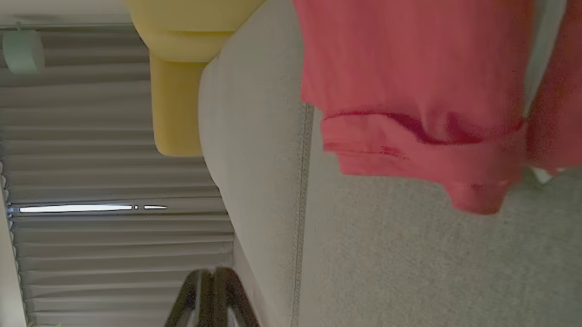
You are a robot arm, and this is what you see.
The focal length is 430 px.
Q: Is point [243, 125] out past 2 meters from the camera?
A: No.
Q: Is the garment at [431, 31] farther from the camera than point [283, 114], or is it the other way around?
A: Point [283, 114].
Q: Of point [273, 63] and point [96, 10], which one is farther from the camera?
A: Point [96, 10].
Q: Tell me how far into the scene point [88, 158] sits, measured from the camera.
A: 3.42 meters.
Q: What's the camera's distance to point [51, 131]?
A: 3.32 meters.
